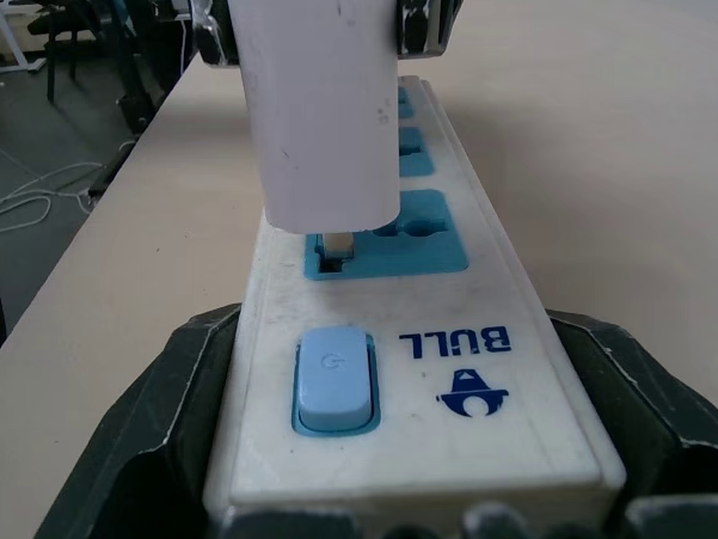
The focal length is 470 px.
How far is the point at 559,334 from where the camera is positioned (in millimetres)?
82

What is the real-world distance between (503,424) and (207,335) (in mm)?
47

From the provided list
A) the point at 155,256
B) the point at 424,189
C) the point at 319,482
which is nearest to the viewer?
the point at 319,482

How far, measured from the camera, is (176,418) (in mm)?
60

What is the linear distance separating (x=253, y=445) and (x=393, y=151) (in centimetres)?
4.7

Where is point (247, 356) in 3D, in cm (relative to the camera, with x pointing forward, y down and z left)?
(7.6, 1.4, 1.8)

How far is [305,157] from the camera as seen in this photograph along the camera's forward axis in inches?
2.68

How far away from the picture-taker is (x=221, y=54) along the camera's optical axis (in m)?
0.065

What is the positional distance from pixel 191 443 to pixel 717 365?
135 mm

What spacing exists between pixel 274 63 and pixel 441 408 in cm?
5.3

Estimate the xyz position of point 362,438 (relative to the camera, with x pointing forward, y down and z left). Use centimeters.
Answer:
(6.5, 2.3, 0.0)

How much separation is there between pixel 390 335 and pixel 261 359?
21mm

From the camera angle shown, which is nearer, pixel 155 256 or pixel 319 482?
pixel 319 482

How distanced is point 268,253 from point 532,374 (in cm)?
5.7

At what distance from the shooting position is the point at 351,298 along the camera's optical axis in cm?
8.7

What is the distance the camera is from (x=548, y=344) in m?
0.075

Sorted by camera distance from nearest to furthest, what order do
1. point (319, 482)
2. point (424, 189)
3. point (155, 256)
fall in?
point (319, 482)
point (424, 189)
point (155, 256)

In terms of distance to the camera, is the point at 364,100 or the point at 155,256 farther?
the point at 155,256

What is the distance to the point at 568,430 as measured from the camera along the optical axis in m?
0.064

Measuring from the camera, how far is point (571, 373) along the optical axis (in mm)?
71

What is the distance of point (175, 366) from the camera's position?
6.9cm

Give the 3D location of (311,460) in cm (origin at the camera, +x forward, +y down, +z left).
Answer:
(6.2, 2.6, 0.6)

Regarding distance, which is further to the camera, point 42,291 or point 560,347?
point 42,291
